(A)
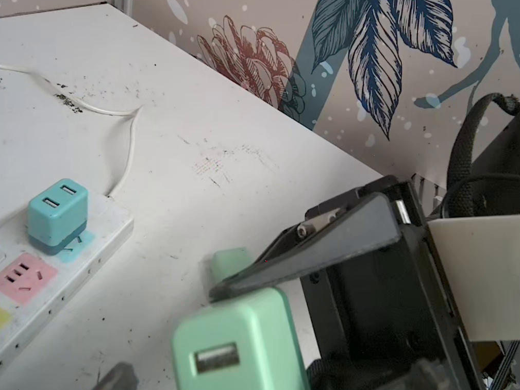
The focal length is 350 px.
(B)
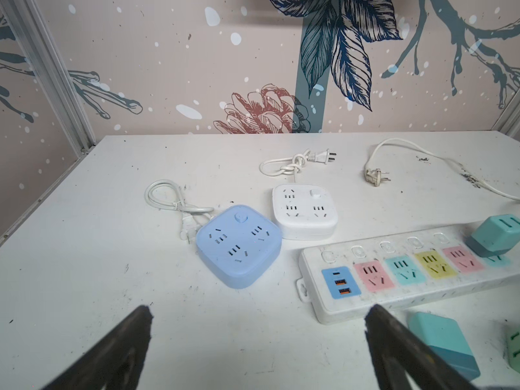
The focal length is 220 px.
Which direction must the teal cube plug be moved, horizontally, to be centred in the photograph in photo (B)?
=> Left.
